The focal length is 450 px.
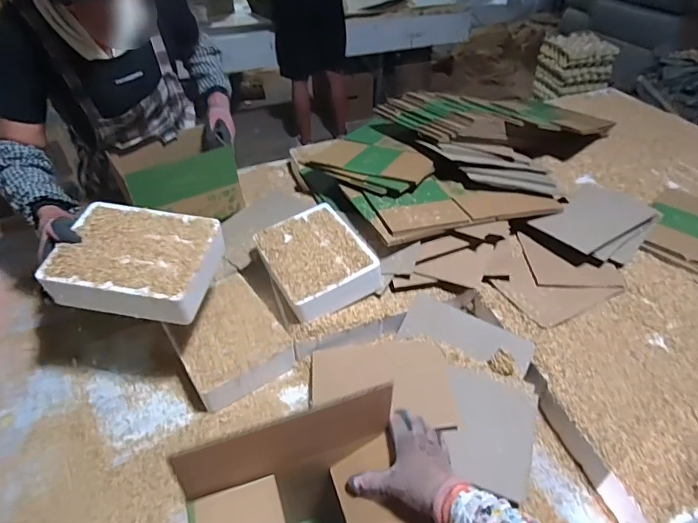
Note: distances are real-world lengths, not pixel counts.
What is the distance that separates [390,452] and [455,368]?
12.32 inches

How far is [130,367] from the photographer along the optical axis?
86.7cm

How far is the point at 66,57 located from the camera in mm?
887

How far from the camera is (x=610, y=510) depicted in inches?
26.75

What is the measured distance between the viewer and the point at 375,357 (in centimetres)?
91.0

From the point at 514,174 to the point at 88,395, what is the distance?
1009 millimetres

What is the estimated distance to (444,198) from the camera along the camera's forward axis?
1.02 metres

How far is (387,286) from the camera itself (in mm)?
915

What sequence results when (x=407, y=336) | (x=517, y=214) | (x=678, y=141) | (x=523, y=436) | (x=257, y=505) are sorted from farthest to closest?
(x=678, y=141), (x=517, y=214), (x=407, y=336), (x=523, y=436), (x=257, y=505)

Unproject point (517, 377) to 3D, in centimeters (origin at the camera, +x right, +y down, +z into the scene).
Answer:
(29.6, 20.4, 79.6)

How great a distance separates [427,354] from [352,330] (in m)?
0.15

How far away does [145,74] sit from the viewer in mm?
974

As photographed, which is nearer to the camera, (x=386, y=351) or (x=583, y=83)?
(x=386, y=351)

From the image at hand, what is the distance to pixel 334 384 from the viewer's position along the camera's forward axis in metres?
0.95

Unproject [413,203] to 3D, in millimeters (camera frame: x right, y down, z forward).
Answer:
(140, -127, 992)

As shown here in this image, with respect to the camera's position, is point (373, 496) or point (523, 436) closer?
point (373, 496)

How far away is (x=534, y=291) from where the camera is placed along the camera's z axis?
910mm

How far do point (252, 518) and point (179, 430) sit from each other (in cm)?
34.5

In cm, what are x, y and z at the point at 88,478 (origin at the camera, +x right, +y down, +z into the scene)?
(-40.7, 33.9, 70.8)

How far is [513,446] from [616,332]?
291 millimetres

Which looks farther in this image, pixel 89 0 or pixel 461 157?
pixel 461 157

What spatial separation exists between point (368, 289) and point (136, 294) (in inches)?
15.82

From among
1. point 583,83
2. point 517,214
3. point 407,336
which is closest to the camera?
point 407,336
